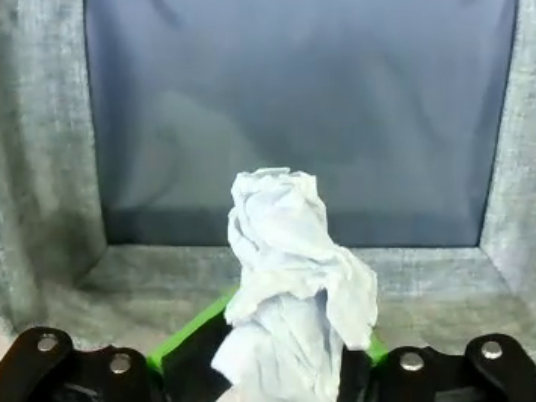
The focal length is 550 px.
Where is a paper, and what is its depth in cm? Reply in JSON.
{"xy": [305, 301], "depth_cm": 11.4}
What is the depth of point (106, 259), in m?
0.295
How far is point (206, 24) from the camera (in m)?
0.249
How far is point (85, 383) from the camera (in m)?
0.102
